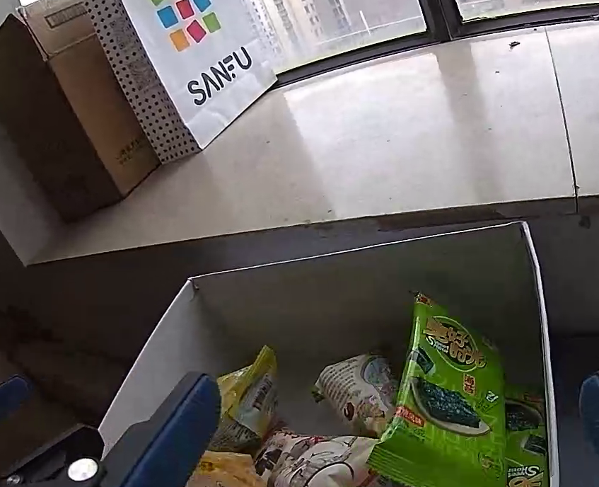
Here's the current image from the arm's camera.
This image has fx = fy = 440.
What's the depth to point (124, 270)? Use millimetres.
Approx. 538 mm.
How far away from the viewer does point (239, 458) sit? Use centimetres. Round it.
Approx. 26 cm.
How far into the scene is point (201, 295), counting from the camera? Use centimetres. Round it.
Approx. 39 cm.
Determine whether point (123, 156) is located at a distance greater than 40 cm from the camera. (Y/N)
Y.
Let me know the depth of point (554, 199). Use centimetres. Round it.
Approx. 24 cm.
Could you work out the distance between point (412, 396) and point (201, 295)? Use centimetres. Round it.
Approx. 23 cm.
